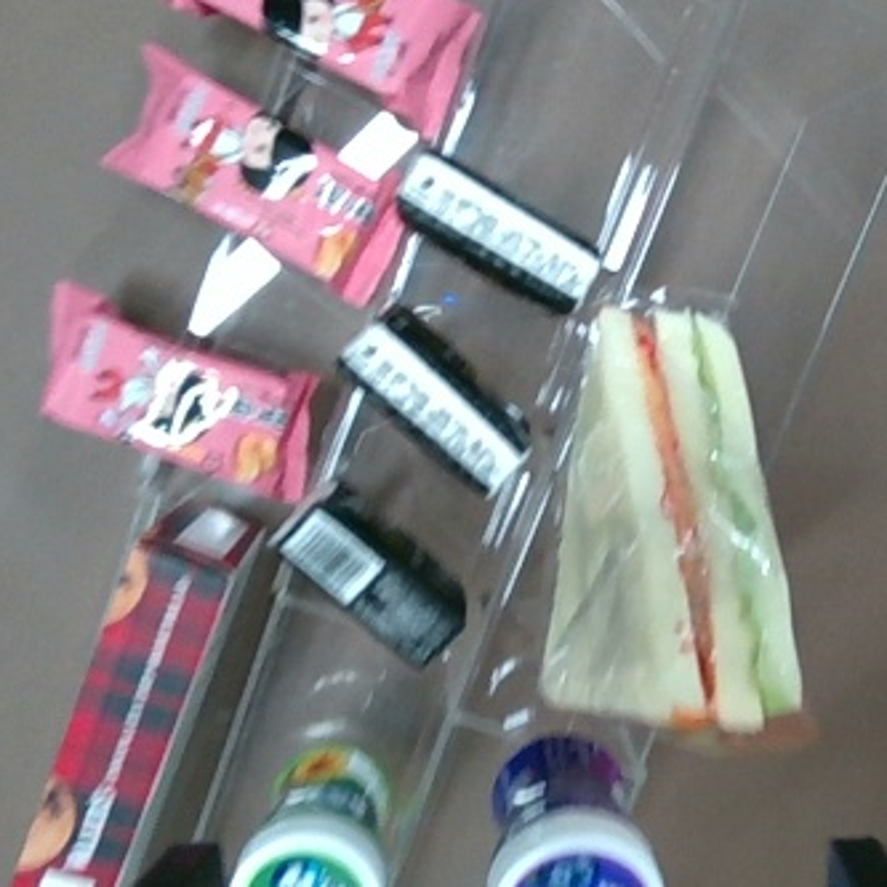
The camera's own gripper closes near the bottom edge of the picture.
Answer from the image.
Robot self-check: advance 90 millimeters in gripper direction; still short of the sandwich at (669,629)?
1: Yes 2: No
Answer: 1
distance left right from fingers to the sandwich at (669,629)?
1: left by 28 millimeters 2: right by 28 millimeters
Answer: 2
